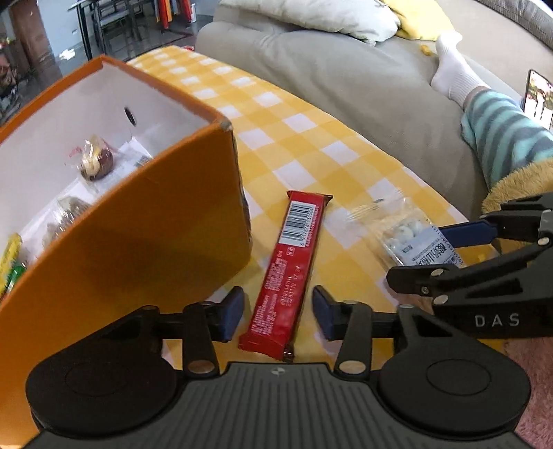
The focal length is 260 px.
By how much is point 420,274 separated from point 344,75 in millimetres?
401

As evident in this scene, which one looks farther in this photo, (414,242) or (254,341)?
(414,242)

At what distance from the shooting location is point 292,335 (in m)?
0.145

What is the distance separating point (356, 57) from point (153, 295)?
0.498 m

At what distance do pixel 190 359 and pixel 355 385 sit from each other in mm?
44

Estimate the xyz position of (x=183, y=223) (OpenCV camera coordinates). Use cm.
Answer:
(-3.9, -0.3, 10.0)

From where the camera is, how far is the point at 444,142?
313 mm

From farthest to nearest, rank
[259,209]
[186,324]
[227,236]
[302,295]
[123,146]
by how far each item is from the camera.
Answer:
[123,146] > [259,209] > [302,295] > [227,236] > [186,324]

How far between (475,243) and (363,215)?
9.3 centimetres

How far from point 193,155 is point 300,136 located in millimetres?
184

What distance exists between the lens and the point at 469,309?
81 mm

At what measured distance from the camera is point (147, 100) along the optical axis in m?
0.138

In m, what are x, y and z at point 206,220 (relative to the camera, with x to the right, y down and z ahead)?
(-0.032, -0.004, 0.110)

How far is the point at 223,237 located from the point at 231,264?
0.032 meters

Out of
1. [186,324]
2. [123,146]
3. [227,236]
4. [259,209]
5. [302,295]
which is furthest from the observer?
[123,146]

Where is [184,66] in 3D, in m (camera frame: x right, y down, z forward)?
(-0.161, -0.283, 0.357)

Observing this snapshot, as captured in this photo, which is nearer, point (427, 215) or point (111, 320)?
point (111, 320)

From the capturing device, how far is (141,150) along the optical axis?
0.236 meters

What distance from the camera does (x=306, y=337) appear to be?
15.1 cm

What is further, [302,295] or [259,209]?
[259,209]

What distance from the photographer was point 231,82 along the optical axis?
31.2 centimetres

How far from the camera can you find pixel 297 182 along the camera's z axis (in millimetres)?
212

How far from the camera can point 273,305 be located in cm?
14.8
